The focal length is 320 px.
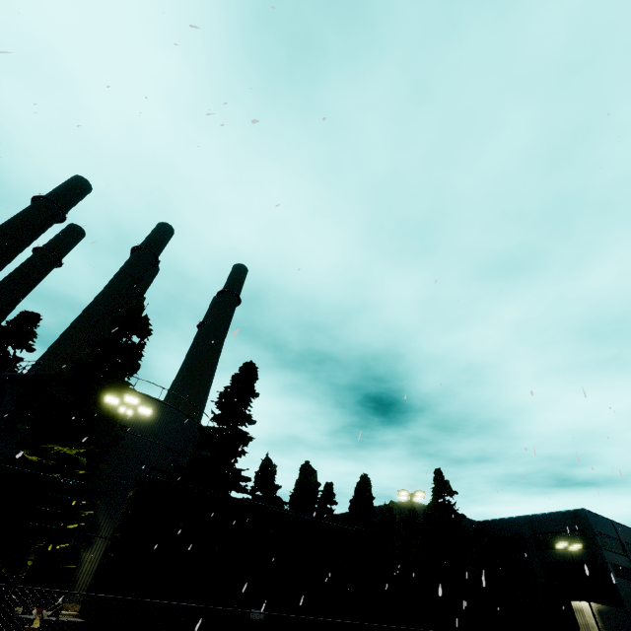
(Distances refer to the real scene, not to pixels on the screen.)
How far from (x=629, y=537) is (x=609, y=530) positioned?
19.9ft

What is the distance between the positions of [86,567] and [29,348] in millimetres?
18067

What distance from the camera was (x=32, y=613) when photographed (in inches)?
312

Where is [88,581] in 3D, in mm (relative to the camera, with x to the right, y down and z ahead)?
(-13416, 15686, 18625)

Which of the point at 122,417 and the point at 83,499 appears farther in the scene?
the point at 83,499

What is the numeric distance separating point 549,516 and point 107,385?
58.4m

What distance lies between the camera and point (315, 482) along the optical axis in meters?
41.8

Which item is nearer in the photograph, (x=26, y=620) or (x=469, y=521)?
(x=26, y=620)

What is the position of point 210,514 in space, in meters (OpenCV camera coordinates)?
(-3.59, 6.79, 10.79)

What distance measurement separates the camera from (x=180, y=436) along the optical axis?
86.8 feet

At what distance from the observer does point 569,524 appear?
4309 centimetres

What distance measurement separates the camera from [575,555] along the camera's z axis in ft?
135

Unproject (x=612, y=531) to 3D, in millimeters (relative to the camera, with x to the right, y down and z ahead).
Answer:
(41515, 30224, 44062)

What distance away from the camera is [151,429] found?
24578 millimetres

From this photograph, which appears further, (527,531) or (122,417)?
(527,531)

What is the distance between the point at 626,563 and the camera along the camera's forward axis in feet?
136

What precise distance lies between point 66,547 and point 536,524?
57014mm

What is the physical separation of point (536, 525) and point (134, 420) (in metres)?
55.8

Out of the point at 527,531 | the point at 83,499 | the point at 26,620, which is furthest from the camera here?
the point at 527,531

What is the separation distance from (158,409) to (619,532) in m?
63.3

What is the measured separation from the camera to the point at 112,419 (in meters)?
21.1

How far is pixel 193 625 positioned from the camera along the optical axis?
9078 mm

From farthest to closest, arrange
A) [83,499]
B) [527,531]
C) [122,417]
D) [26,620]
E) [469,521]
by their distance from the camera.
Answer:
[469,521] > [527,531] > [83,499] > [122,417] > [26,620]
